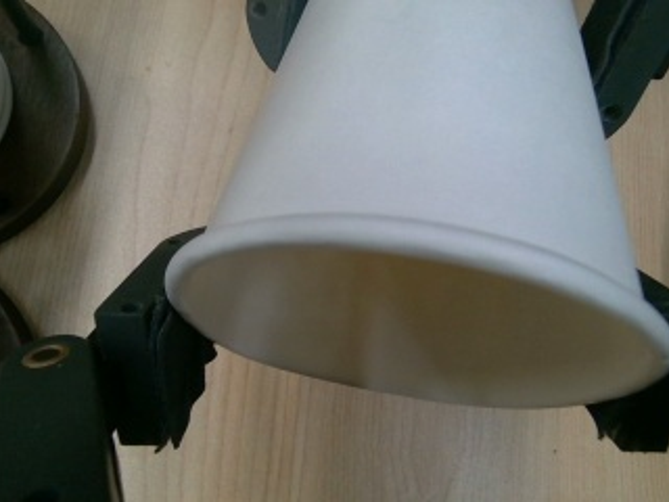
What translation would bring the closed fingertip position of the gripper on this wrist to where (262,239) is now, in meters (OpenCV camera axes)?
(-0.016, -0.009, -0.063)

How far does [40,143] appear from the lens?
0.16 m

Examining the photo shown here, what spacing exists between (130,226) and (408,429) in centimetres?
13.1

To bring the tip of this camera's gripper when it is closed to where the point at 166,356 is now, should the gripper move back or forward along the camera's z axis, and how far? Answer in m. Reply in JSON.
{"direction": "back", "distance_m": 0.041}

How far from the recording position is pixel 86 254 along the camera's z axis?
6.48 inches

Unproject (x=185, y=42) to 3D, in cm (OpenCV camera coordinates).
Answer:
(-6.2, -8.7, 18.7)

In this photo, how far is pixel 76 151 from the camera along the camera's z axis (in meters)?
0.17

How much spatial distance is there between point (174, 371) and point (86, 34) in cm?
16.7

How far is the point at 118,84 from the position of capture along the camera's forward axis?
17.9 cm

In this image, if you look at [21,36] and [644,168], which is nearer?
[21,36]

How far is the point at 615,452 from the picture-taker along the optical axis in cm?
18.7

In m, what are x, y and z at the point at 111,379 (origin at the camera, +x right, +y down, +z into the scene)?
(-0.034, 0.020, 0.069)

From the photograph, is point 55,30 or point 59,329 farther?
point 55,30

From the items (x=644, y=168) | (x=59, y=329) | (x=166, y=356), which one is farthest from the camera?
(x=644, y=168)

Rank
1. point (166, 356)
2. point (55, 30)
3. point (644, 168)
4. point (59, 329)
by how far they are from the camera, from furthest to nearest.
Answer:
point (644, 168)
point (55, 30)
point (59, 329)
point (166, 356)

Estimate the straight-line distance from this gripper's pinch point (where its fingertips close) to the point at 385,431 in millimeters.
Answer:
85

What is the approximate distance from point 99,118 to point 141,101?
17 mm

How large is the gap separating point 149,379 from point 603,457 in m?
0.19

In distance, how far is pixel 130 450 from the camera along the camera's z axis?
0.15m

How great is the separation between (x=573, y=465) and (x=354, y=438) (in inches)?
3.59

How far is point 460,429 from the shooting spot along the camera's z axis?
6.97 inches

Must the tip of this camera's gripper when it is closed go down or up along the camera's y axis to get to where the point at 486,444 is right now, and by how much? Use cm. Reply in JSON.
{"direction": "down", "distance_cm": 6.8}

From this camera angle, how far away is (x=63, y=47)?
0.549 feet

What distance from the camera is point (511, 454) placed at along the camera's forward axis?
17.9 cm

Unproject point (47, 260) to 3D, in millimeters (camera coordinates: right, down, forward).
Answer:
(-104, 3, 162)

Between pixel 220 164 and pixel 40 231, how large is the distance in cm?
7.0
